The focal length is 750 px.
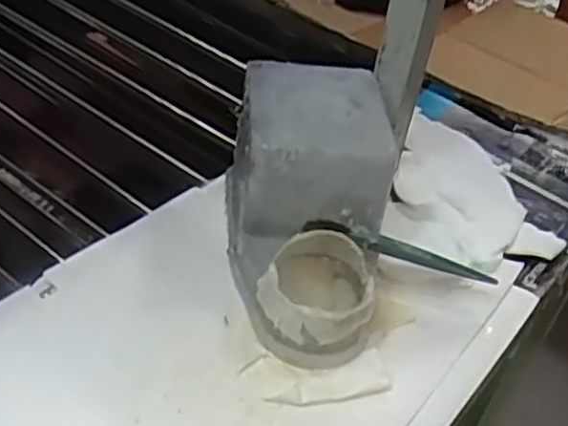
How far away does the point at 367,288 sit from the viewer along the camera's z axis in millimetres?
487

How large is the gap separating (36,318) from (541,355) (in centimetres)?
115.0

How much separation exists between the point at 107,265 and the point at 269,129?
6.15 inches

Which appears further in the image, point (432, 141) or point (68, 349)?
point (432, 141)

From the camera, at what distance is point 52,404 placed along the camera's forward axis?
1.446ft

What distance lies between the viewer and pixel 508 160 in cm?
70.3

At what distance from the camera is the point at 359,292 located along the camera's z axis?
19.81 inches

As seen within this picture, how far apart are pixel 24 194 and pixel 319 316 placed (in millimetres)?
641

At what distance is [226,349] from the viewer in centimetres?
49.6

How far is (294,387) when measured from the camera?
47.5 cm

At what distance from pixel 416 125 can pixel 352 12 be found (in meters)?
0.212

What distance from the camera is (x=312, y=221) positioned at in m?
0.518

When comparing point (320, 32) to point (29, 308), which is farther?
point (320, 32)

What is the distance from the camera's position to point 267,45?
0.936 metres

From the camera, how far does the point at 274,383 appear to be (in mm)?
477

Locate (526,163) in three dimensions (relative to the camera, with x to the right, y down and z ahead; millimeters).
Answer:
(228, -46, 696)

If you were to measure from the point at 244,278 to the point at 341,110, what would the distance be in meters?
0.136

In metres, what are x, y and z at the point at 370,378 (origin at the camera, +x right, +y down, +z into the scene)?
(0.056, 0.108, 0.484)

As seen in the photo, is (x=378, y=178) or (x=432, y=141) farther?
(x=432, y=141)

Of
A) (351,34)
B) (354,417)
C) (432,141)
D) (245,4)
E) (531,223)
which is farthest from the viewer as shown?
(245,4)

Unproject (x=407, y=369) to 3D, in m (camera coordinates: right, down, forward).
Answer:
(0.083, 0.105, 0.499)

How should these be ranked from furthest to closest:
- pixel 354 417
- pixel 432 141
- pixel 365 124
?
pixel 432 141 > pixel 365 124 > pixel 354 417

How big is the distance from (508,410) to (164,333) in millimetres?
964
